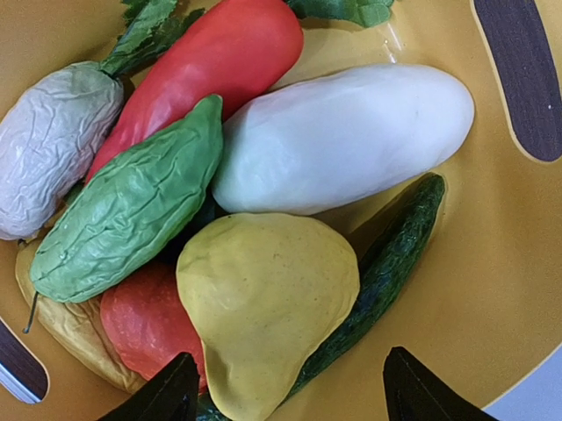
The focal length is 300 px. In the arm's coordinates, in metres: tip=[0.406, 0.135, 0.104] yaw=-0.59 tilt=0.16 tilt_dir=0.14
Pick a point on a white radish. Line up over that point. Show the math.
White radish: at (317, 145)
Going straight down, the gripper lands at: (289, 362)
Gap right in the image ~ 0.015 m
Gap up in the image ~ 0.070 m
Image right, in the arm's axes = (cos(yaw), sin(yaw)) = (cos(-0.59), sin(-0.59)) = (0.831, -0.556)
Image up, in the arm's axes = (-sin(yaw), cos(yaw)) = (0.556, 0.831)
Move = gap right * image right + gap up * image up = 0.015 * (0.831, -0.556) + 0.070 * (0.556, 0.831) = (0.051, 0.050) m
Goal = tip + move = (0.406, 0.135) + (0.051, 0.050) = (0.457, 0.185) m
Length of the move = sqrt(0.051**2 + 0.050**2) = 0.071 m
Lined up before moving (within 0.02 m)? 0.071 >= 0.02, so no
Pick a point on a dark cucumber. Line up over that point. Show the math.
Dark cucumber: at (387, 265)
Going straight down, the gripper lands at: (289, 362)
Gap right in the image ~ 0.057 m
Gap up in the image ~ 0.009 m
Image right, in the arm's axes = (cos(yaw), sin(yaw)) = (cos(-0.59), sin(-0.59)) = (0.831, -0.556)
Image up, in the arm's axes = (-sin(yaw), cos(yaw)) = (0.556, 0.831)
Move = gap right * image right + gap up * image up = 0.057 * (0.831, -0.556) + 0.009 * (0.556, 0.831) = (0.052, -0.024) m
Goal = tip + move = (0.406, 0.135) + (0.052, -0.024) = (0.458, 0.111) m
Length of the move = sqrt(0.052**2 + (-0.024)**2) = 0.057 m
Lined up before moving (within 0.02 m)? 0.057 >= 0.02, so no
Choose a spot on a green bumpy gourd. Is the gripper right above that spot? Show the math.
Green bumpy gourd: at (139, 201)
Going straight down, the gripper lands at: (289, 362)
Gap right in the image ~ -0.047 m
Gap up in the image ~ 0.056 m
Image right, in the arm's axes = (cos(yaw), sin(yaw)) = (cos(-0.59), sin(-0.59)) = (0.831, -0.556)
Image up, in the arm's axes = (-sin(yaw), cos(yaw)) = (0.556, 0.831)
Move = gap right * image right + gap up * image up = -0.047 * (0.831, -0.556) + 0.056 * (0.556, 0.831) = (-0.008, 0.073) m
Goal = tip + move = (0.406, 0.135) + (-0.008, 0.073) = (0.398, 0.208) m
Length of the move = sqrt((-0.008)**2 + 0.073**2) = 0.073 m
Lined up (within 0.02 m)? 0.073 >= 0.02, so no
